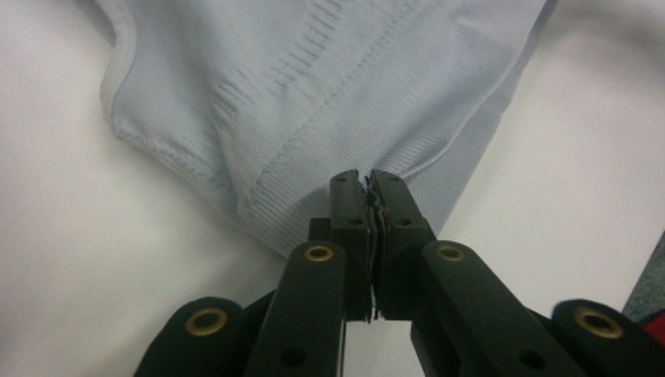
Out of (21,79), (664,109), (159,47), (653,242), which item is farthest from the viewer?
(664,109)

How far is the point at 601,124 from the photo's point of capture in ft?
0.75

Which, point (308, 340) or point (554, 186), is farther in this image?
point (554, 186)

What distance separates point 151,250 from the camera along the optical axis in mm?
137

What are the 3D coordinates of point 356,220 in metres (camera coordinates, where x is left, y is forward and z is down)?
(-0.006, 0.083, 0.008)

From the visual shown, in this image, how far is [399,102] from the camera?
14.7cm

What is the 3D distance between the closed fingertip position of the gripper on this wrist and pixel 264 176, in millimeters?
35

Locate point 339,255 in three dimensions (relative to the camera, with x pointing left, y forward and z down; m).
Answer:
(-0.002, 0.072, 0.014)

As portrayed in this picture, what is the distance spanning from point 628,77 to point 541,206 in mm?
166

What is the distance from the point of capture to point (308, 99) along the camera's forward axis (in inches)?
5.03

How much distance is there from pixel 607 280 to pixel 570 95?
13.3 cm

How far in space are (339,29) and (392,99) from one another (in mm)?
37

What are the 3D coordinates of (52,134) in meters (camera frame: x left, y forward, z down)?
(0.126, 0.152, -0.024)

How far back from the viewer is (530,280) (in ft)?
0.54

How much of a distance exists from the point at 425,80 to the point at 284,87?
0.07 metres

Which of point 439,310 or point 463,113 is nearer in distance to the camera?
point 439,310

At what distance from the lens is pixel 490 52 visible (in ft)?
0.57

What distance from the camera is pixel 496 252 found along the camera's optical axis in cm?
16.7

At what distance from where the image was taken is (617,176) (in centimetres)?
20.9

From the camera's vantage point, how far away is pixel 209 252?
0.14 meters

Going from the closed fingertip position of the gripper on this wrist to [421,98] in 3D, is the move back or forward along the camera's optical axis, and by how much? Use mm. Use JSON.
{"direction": "forward", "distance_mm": 42}

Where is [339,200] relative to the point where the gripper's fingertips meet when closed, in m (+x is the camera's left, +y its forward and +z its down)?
(0.008, -0.020, -0.003)

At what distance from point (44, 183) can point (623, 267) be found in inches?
11.06

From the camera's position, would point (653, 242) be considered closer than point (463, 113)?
No

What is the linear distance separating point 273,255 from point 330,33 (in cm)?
9.6

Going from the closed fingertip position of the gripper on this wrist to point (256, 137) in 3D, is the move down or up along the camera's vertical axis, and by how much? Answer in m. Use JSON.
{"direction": "up", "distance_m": 0.024}

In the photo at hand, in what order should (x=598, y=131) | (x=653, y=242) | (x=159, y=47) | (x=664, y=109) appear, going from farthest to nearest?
(x=664, y=109) > (x=598, y=131) > (x=653, y=242) > (x=159, y=47)
